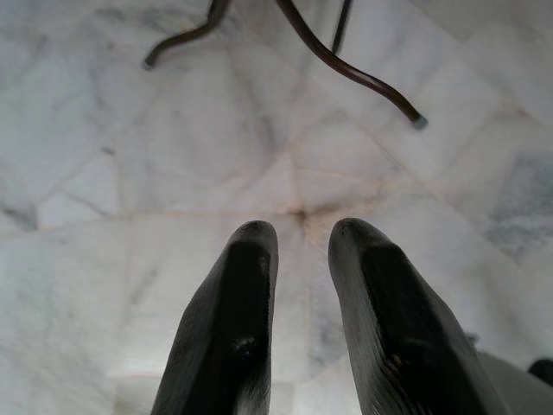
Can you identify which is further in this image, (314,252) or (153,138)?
(153,138)

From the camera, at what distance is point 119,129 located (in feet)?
2.697

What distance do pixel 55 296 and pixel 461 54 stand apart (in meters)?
1.040

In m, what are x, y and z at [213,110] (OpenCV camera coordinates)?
(-0.150, -0.228, 0.817)

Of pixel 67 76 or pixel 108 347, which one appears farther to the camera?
pixel 67 76

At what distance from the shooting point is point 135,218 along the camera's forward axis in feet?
2.492

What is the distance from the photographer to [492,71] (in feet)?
2.650

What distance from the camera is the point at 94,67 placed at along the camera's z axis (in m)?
0.857

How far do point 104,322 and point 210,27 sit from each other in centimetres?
61.7

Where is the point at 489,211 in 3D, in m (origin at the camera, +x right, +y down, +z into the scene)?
(0.418, 0.007, 0.689)

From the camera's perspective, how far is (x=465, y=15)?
0.834m

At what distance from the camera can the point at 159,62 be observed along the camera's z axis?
850mm

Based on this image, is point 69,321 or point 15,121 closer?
point 69,321

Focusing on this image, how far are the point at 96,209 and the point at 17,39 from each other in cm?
51.8

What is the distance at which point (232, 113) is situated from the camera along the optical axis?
810 millimetres

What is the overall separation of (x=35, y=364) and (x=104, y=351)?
13.4 cm

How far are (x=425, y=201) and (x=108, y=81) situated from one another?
780 mm

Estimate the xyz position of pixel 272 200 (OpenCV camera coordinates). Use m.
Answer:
(-0.012, -0.016, 0.728)

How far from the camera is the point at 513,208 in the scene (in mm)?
691

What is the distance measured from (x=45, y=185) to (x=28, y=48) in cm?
37.1

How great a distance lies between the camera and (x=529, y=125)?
780mm
